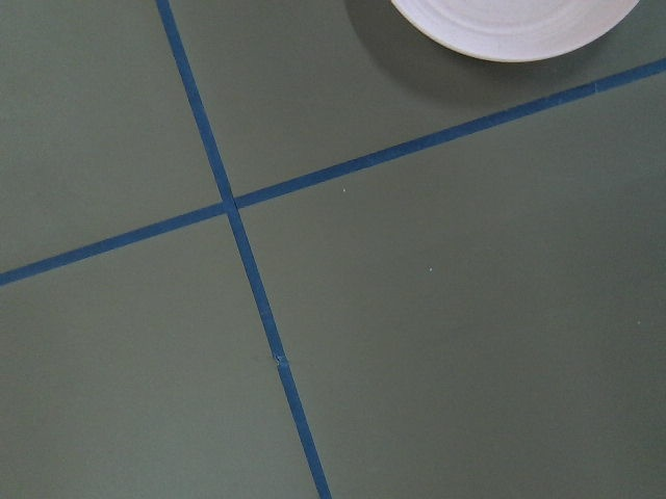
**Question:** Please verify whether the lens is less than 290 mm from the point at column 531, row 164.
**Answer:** nope

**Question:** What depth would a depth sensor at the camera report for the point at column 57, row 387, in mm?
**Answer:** As far as I can tell, the point at column 57, row 387 is 416 mm from the camera.

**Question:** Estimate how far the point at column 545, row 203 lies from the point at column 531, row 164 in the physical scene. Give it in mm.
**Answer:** The Euclidean distance from the point at column 531, row 164 to the point at column 545, row 203 measures 34 mm.

